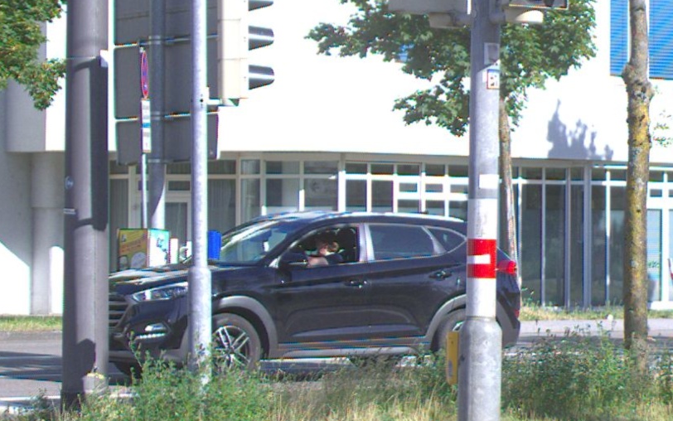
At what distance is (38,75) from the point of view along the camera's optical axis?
149 ft

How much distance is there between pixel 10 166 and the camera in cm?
5274

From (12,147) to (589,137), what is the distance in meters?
11.0

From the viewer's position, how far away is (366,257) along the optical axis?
2756 cm

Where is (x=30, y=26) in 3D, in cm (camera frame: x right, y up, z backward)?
(-462, 276, -4331)

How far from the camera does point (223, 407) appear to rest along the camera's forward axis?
1909cm

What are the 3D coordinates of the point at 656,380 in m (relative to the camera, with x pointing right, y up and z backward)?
(2.36, -1.25, -20.88)

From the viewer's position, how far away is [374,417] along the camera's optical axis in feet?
63.7

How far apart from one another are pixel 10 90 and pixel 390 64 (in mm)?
9372

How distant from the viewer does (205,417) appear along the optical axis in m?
19.0

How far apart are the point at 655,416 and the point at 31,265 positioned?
33485mm

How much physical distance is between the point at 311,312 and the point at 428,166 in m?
26.0

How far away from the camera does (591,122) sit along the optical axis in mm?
54433

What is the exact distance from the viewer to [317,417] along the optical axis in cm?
1966

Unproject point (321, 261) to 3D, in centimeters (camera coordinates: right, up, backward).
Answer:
(-14, -47, -2670)

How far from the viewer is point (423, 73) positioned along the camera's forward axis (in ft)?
170
